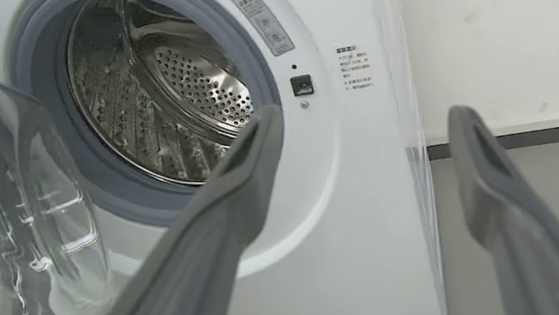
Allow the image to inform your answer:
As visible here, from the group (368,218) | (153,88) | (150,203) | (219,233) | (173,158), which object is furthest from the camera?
(153,88)

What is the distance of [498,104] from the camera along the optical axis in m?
0.983

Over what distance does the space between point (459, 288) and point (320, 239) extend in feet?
1.192

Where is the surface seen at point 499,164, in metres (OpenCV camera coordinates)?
(0.047, 0.002, 0.087)

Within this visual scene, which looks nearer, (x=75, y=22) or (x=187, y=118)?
(x=75, y=22)

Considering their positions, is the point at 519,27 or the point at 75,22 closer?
the point at 75,22

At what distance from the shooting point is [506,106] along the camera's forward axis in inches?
38.65

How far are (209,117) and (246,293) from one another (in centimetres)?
44.7

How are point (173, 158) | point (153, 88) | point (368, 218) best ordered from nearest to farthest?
point (368, 218), point (173, 158), point (153, 88)

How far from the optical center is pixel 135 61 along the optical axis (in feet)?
2.959

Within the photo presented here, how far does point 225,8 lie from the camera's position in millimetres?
441

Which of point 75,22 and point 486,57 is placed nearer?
point 75,22

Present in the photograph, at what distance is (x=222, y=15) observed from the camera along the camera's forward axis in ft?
1.472

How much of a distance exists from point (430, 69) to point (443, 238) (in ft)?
1.329

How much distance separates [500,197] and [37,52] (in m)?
0.597

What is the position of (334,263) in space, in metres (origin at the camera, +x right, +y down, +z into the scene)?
(0.071, 0.135, 0.568)

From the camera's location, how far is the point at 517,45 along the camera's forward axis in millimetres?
897

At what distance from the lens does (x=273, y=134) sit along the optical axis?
4.16 inches

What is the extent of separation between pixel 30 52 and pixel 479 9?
84.4 cm

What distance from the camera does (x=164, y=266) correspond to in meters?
0.078

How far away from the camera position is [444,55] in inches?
37.86

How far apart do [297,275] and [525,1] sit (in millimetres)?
761

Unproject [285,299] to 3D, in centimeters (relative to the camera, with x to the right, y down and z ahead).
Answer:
(0.9, 19.3, 62.8)
